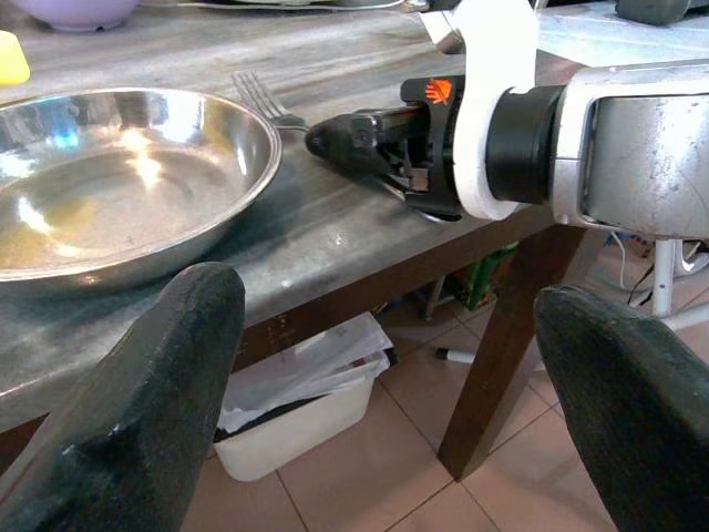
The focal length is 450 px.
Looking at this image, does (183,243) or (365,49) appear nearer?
(183,243)

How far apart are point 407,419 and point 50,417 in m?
0.93

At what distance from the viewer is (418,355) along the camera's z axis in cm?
104.7

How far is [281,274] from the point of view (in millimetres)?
193

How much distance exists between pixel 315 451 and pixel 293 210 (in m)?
0.76

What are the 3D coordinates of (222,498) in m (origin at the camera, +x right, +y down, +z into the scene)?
(-0.245, 0.418, 0.800)

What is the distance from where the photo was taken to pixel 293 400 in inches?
26.86

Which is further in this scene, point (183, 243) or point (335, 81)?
point (335, 81)

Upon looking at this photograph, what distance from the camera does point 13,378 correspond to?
14.9 cm

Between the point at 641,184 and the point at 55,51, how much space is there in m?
0.45

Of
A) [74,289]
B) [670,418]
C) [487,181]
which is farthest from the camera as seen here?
[487,181]

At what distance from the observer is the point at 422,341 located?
42.37 inches

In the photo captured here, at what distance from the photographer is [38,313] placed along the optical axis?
0.17 m

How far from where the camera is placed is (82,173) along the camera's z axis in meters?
0.23

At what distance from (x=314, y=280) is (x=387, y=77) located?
0.24 m

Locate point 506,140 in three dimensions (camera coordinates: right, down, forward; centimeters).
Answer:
(5.5, -4.6, 16.8)

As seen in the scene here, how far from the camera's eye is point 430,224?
0.22 meters
